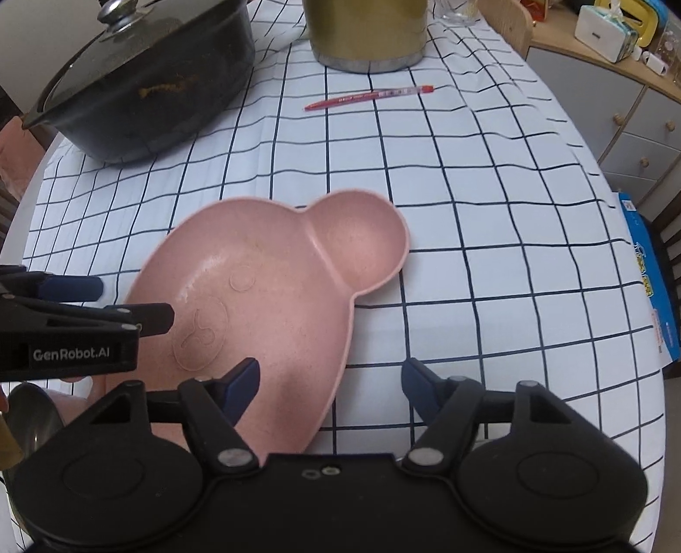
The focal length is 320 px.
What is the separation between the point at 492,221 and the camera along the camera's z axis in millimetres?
222

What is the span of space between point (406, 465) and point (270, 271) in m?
0.17

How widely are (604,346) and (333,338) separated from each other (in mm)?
199

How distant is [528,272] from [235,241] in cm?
20.7

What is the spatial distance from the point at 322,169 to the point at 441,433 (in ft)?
0.75

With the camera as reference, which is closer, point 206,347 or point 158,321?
point 158,321

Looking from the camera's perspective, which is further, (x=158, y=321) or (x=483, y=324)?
(x=483, y=324)

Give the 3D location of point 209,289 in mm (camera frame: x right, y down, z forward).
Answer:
(-90, 9, 211)

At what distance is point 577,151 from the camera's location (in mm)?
239

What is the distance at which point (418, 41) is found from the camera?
0.29 m

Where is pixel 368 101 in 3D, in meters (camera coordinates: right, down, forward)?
(0.028, -0.173, 0.286)

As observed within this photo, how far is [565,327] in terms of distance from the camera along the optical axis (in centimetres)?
18.5

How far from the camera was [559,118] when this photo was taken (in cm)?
25.9

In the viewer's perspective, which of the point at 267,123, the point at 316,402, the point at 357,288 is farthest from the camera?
the point at 267,123

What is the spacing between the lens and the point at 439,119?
0.27 m

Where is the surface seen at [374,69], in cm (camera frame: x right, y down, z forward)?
(3.8, -22.8, 30.3)

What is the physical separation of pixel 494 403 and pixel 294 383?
127 millimetres

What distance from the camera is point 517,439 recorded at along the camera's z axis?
5.6 cm

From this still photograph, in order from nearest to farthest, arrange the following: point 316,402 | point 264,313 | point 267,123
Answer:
point 316,402 < point 264,313 < point 267,123

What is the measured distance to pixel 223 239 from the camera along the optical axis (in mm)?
211

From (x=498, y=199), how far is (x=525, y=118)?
0.12 meters

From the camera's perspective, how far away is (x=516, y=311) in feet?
0.64

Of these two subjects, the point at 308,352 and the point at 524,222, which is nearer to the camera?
the point at 308,352
